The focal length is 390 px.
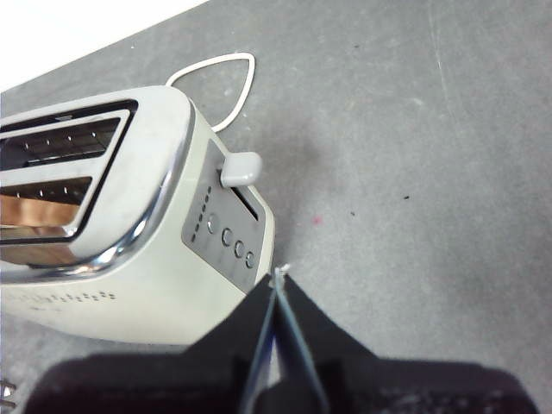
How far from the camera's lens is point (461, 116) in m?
0.396

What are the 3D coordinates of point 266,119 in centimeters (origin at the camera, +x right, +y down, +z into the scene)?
(-2.0, -11.0, 49.5)

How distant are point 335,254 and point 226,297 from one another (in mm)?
119

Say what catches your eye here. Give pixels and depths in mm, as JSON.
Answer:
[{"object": "lever", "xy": [242, 168], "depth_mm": 281}]

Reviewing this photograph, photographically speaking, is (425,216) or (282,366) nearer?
(282,366)

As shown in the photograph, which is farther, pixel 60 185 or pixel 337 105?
pixel 337 105

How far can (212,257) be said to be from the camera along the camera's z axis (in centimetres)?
27.4

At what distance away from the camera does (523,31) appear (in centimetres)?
42.3

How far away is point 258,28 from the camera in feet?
2.001

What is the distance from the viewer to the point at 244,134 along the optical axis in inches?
19.46

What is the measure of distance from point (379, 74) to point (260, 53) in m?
0.192

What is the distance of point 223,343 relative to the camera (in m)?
0.084

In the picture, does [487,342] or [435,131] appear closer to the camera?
[487,342]

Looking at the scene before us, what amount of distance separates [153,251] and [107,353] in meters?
0.236

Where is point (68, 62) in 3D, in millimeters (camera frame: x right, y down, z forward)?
(-436, -292, 795)

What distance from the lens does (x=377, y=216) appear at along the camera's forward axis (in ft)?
1.217

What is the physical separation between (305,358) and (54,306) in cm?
26.5

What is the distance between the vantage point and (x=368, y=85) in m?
0.463
